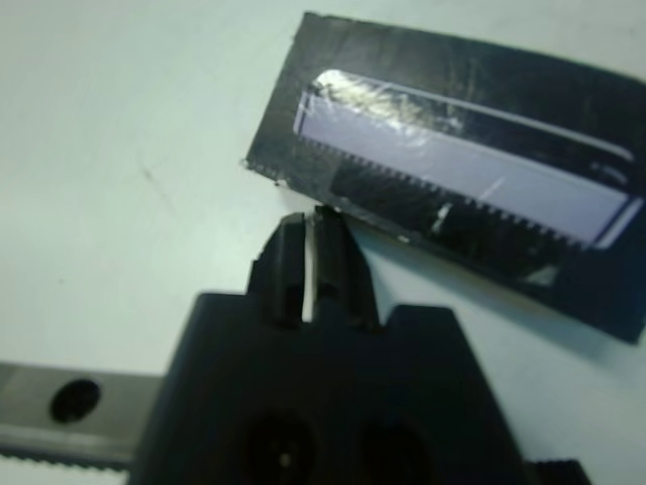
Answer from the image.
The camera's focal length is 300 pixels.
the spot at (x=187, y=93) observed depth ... 16 centimeters
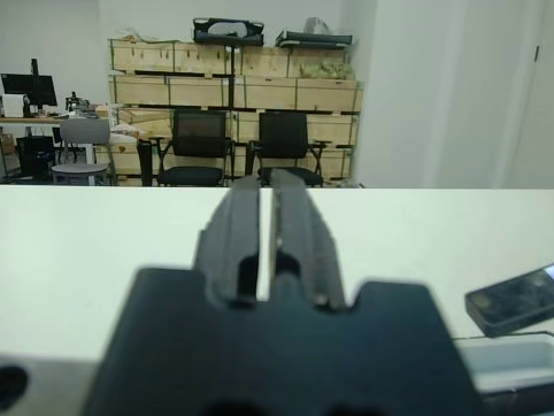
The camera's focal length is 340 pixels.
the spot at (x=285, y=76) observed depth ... 311 centimeters
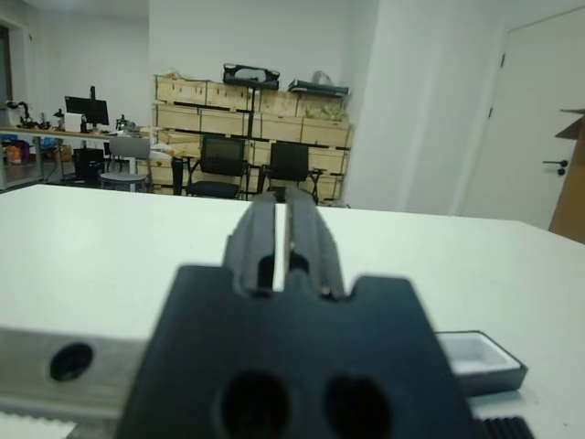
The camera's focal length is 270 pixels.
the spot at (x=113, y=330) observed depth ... 24 centimeters
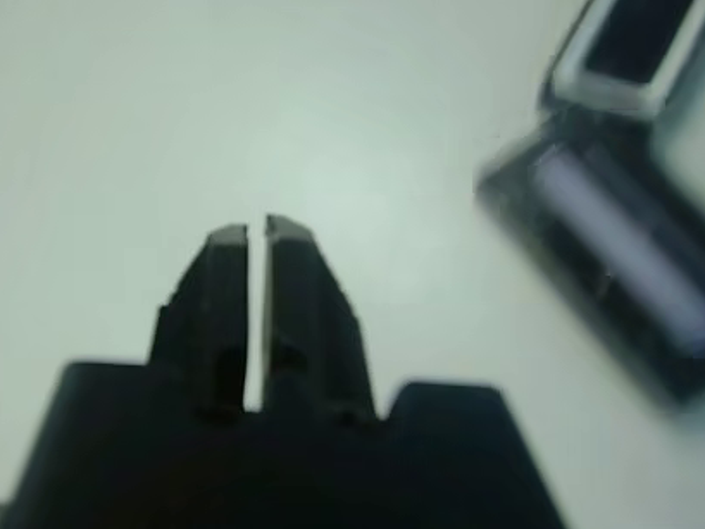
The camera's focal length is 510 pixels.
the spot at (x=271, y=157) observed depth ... 29 centimeters
